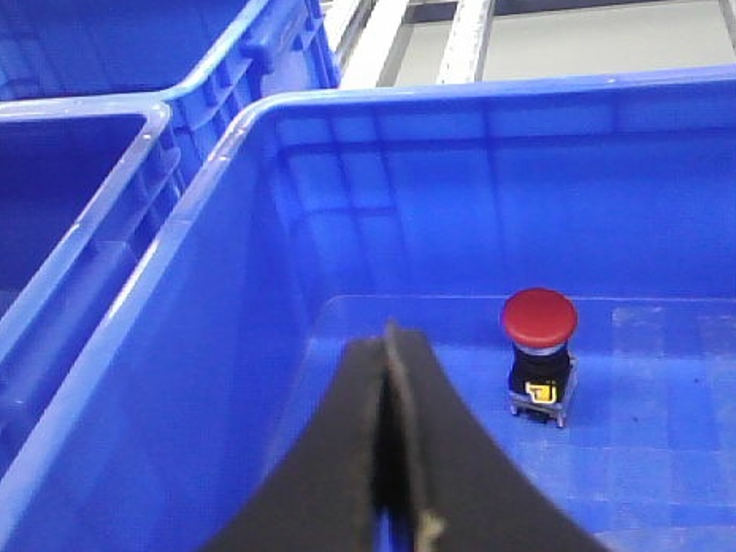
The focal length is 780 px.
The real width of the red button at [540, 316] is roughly 0.038m.
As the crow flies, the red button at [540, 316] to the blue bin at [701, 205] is 0.121m.
